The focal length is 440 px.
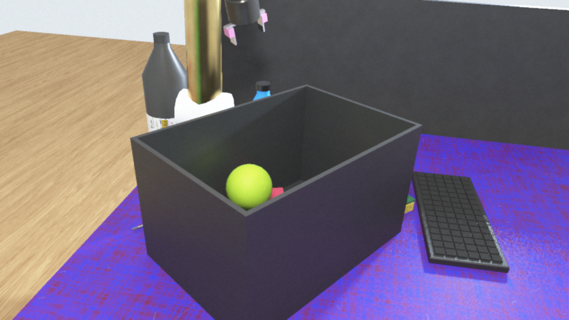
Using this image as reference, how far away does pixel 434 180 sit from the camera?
0.963 metres

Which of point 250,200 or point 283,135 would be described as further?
point 283,135

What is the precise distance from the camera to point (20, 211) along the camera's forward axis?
2349mm

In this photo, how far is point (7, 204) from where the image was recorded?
240.1 cm

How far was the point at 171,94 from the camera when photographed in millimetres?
841

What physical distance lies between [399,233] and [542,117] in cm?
71.9

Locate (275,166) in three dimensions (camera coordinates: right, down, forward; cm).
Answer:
(-1.9, 1.2, 88.9)

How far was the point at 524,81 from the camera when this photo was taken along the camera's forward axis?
120.5cm

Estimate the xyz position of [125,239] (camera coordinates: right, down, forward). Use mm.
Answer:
(-283, 140, 774)

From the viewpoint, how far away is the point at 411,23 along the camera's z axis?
119.0cm

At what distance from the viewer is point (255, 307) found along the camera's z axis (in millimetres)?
559

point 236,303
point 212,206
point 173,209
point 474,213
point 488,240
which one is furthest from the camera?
point 474,213

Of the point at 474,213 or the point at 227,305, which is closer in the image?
the point at 227,305

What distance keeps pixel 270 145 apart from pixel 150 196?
280 millimetres

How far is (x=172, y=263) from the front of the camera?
2.206 ft

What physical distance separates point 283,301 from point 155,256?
0.240m

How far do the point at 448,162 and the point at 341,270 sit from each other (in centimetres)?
51.3
